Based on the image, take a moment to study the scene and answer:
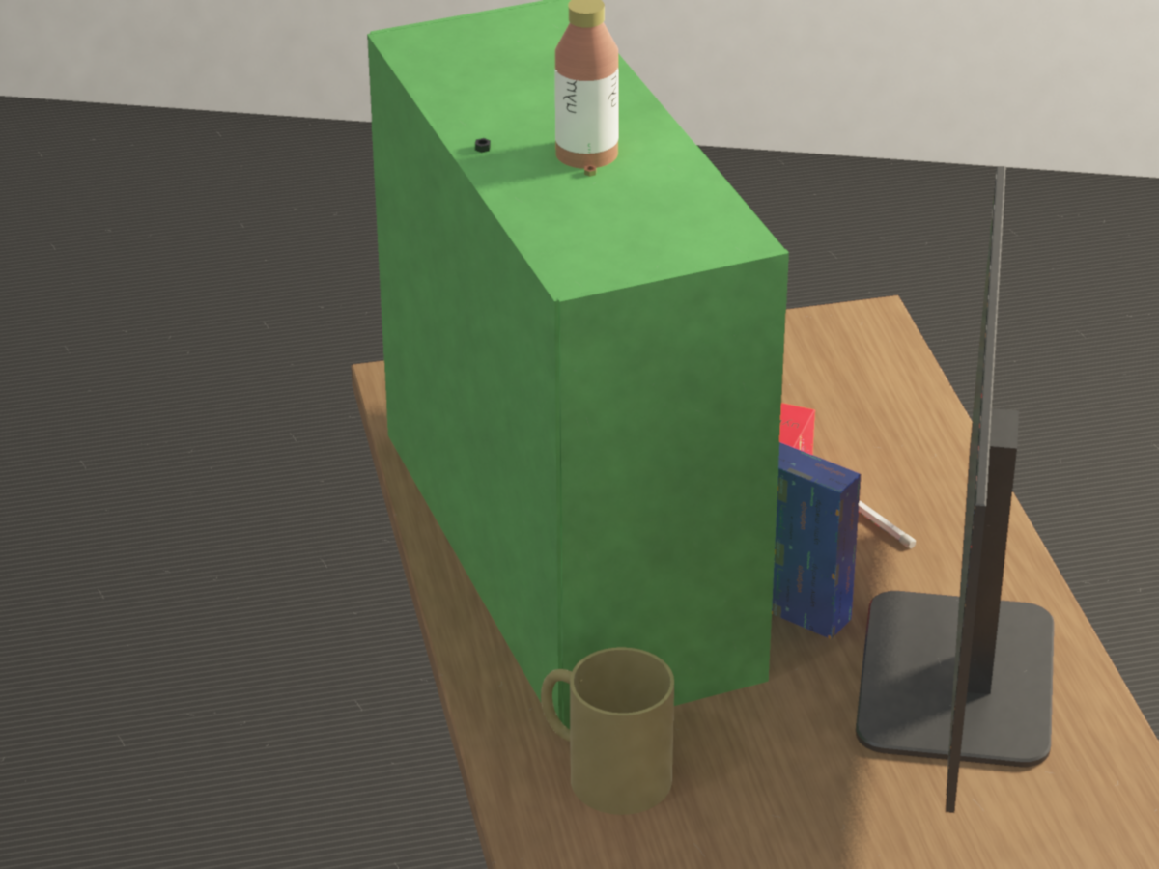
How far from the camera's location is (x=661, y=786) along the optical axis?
2399 mm

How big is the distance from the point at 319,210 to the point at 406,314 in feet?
7.532

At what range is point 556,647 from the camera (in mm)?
2426

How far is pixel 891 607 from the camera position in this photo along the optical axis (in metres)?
2.606

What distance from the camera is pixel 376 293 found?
4.713 meters

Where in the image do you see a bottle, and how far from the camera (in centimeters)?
(586,89), 234.0 centimeters

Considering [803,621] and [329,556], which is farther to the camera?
[329,556]

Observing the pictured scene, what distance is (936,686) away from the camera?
2.515 meters

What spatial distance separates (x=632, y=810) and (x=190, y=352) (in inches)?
91.32

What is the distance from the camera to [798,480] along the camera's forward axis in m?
2.509

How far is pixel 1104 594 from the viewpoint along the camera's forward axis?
405.7 centimetres

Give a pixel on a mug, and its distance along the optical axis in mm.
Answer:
[617,728], 2341 mm

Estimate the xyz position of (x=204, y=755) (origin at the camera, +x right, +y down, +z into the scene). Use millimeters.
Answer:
(-503, 430, 3783)

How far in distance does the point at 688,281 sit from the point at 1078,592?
76.68 inches

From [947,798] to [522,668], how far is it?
446 mm

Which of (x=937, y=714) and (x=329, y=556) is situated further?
(x=329, y=556)

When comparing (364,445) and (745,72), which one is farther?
(745,72)

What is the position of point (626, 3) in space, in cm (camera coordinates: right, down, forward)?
(8.2, -75.9, 496.8)

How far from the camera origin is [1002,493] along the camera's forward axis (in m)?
2.378
